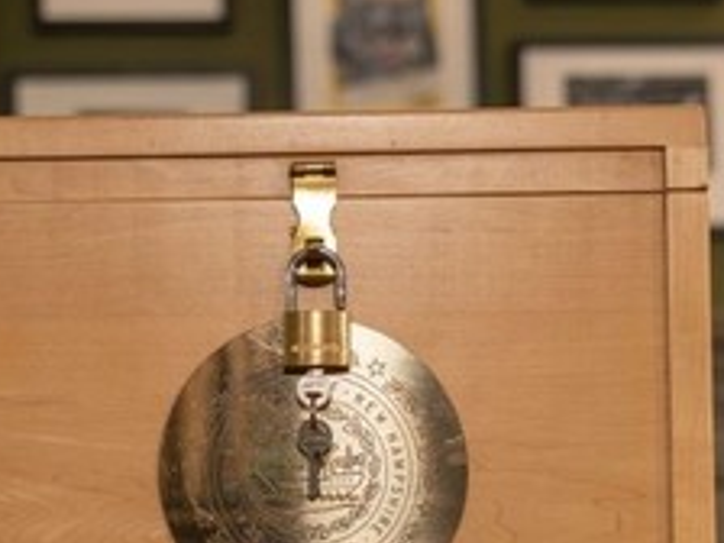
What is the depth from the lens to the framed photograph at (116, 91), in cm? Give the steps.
Edge pixels: (12, 95), (250, 92)
Physical size across the view ≈ 39.0 cm
Size in pixels = √((250 − 12)² + (95 − 92)²) = 238 px
Focal length ≈ 1840 px
Distance from the camera = focal length × physical size ÷ size in pixels = 1840 × 39.0 ÷ 238 = 301.5 cm
